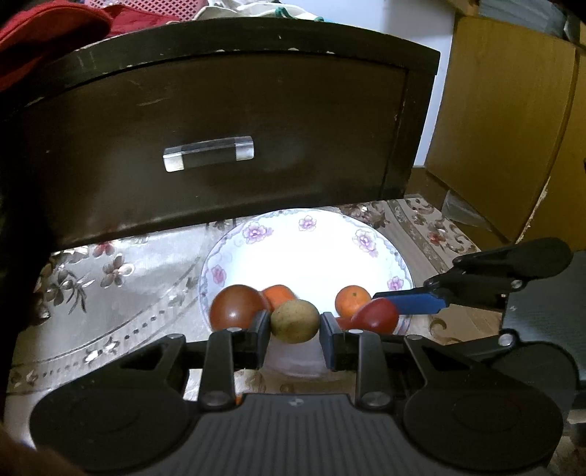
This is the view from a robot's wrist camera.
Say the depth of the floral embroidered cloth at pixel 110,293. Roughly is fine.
Its depth is about 23 cm.
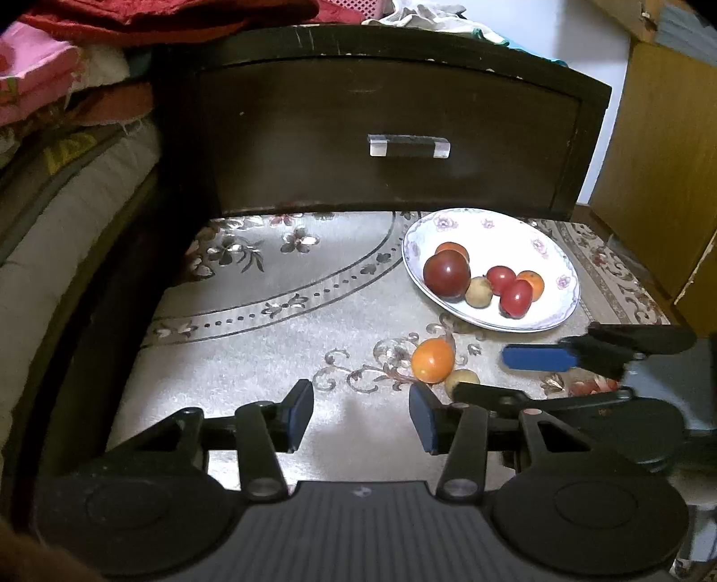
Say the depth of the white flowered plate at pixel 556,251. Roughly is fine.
Its depth is about 31 cm.
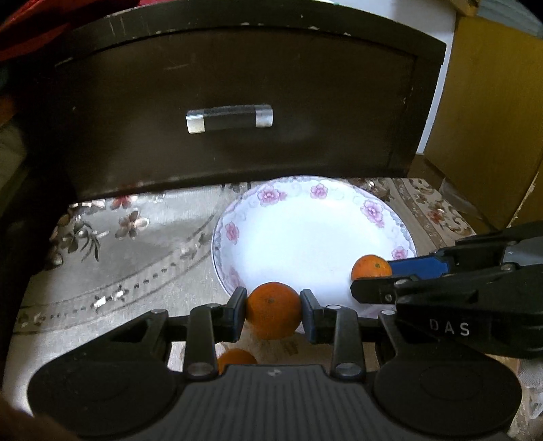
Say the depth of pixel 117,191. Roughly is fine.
Its depth is about 28 cm.
